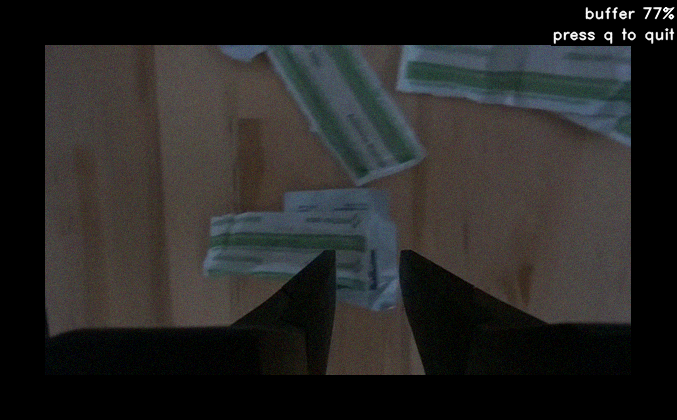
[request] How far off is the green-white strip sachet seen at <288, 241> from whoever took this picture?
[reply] Around 13.8 cm.
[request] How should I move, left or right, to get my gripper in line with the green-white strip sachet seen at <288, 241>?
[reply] Left.
